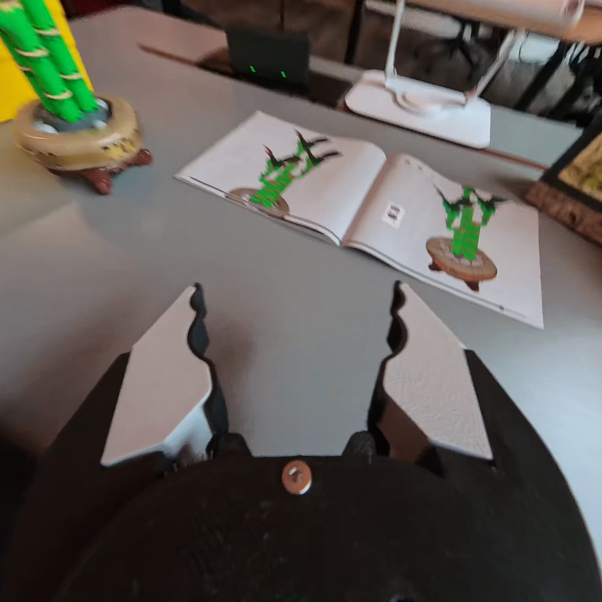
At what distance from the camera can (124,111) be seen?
240mm

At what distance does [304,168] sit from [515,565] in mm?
329

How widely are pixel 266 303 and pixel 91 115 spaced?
0.237 metres

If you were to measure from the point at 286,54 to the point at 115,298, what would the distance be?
1.460 feet

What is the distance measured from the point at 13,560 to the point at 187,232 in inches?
9.18

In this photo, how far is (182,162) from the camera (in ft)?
0.956

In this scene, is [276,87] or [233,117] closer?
[233,117]

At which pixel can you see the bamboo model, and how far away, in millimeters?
(78, 130), 225 millimeters

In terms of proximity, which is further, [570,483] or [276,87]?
[276,87]

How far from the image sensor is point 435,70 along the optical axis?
2454 mm

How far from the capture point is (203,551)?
0.041 m

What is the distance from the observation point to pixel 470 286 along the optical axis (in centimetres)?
23.7

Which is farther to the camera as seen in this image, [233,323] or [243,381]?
[233,323]

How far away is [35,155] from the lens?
0.212m

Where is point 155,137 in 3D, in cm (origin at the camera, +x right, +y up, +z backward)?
(-18.0, 20.2, -31.1)

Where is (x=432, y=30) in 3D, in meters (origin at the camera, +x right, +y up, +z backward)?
(1.584, 3.260, -3.042)

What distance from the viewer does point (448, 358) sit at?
0.082 m

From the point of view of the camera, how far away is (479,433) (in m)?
0.061
